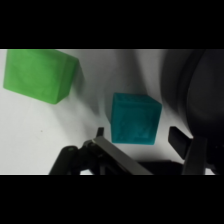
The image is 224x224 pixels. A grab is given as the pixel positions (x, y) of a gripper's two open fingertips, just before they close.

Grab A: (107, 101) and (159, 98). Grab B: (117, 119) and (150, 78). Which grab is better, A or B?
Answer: A

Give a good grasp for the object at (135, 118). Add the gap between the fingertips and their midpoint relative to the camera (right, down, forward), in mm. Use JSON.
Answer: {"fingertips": [[105, 130], [158, 97]], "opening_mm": 89, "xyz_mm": [27, 2, 175]}

